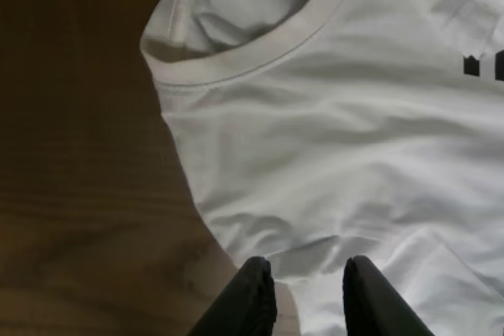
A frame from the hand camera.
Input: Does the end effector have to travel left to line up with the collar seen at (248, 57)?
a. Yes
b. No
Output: a
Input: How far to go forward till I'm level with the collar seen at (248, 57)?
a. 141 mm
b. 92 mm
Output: a
